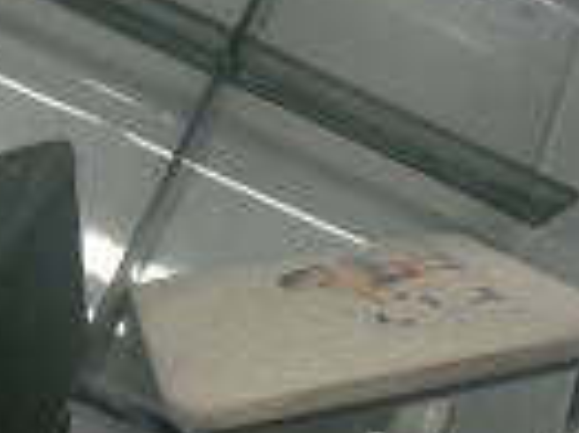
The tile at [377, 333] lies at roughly 107 millimeters from the camera.
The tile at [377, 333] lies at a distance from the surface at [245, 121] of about 71 millimeters.
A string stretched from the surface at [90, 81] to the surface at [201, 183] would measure 26 millimeters.
